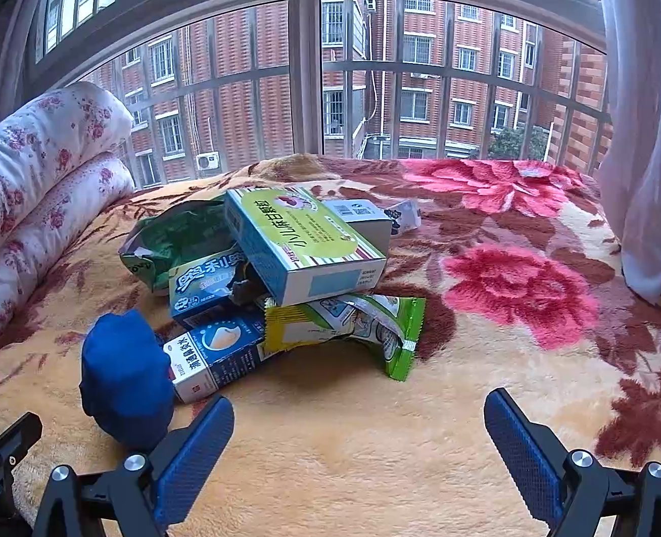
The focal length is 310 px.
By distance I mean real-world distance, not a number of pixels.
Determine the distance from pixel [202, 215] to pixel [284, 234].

about 15.5 cm

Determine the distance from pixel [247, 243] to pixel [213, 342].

about 8.2 cm

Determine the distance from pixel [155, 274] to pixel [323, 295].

about 19.9 cm

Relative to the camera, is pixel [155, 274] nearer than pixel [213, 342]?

no

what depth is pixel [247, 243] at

about 24.0 cm

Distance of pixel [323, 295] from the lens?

about 21.7 cm

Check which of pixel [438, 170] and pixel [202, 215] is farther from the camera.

pixel [438, 170]

